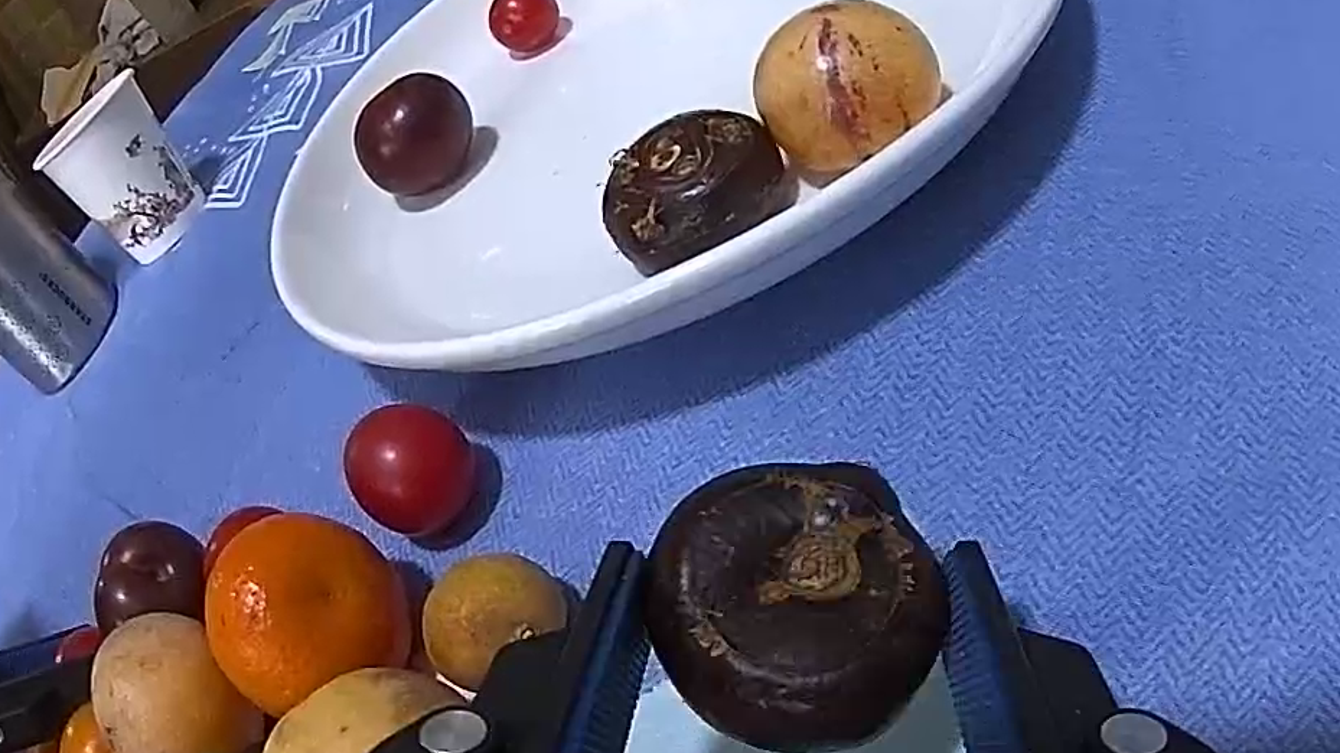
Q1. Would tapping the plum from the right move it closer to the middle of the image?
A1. No

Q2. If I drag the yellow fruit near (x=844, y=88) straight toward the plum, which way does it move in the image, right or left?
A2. Left

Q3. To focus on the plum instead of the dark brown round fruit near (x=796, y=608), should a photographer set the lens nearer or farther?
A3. Farther

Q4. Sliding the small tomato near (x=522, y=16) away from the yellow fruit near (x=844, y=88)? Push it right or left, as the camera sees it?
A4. Left

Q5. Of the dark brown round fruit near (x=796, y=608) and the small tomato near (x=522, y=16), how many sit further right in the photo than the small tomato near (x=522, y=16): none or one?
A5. One

